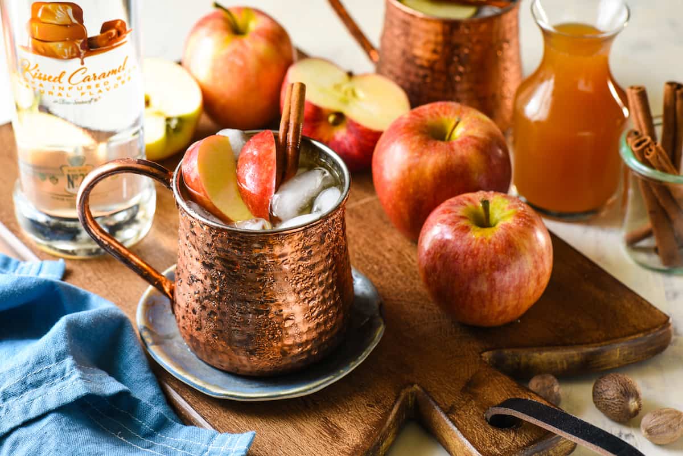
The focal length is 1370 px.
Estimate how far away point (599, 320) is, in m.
0.739
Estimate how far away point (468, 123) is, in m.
0.780
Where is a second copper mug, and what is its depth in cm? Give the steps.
Position in the image: (248, 279)
Edges: (78, 201), (346, 322)
Apparent span = sqrt((346 - 78)**2 + (322 - 201)**2) = 294 px
Actual span ~ 14.2 cm
Depth = focal length * actual span / apparent span = 1370 * 14.2 / 294 = 66.2 cm
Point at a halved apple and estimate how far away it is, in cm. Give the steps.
Position in the image: (345, 108)
Edges: (288, 69), (382, 131)
Apparent span = sqrt((382 - 288)**2 + (131 - 69)**2) = 113 px
Actual span ~ 7.0 cm
Depth = focal length * actual span / apparent span = 1370 * 7.0 / 113 = 84.9 cm
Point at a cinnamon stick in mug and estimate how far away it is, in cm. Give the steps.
Position in the image: (295, 129)
Edges: (289, 178), (299, 82)
Apparent span = sqrt((299 - 289)**2 + (178 - 82)**2) = 97 px
Actual span ~ 4.7 cm
Depth = focal length * actual span / apparent span = 1370 * 4.7 / 97 = 66.4 cm
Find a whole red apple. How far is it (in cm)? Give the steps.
Position in the image: (436, 161)
Edges: (378, 193), (498, 129)
Apparent span = sqrt((498 - 378)**2 + (193 - 129)**2) = 136 px
Actual span ~ 7.7 cm
Depth = focal length * actual span / apparent span = 1370 * 7.7 / 136 = 77.6 cm
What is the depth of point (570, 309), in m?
0.747
